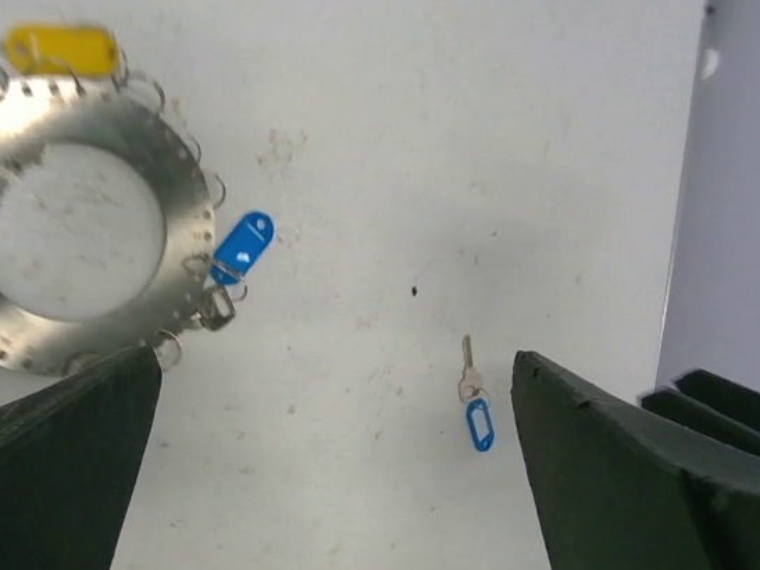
**What is the distance that the fingertips are from the blue tag at (477, 406)?
(A) 367 millimetres
(B) 169 millimetres
(C) 1732 millimetres
(D) 797 millimetres**
A

**Q: lateral offset of the yellow-tagged key at (47, 49) from the end effector's fingertips.
(A) left 144 millimetres
(B) right 144 millimetres**
A

**How much does the wrist need to advance for the fingertips to be even with the blue-tagged key at (248, 239)?
(A) 256 millimetres
(B) 168 millimetres**
B

**How far in front of the end effector tip, along its axis, is the yellow-tagged key at (47, 49)?
(A) 189 millimetres
(B) 111 millimetres
(C) 66 millimetres**
A

**Estimate the left/right move needed to align the gripper with the blue-tagged key at (248, 239).
(A) right 60 millimetres
(B) left 60 millimetres**
B

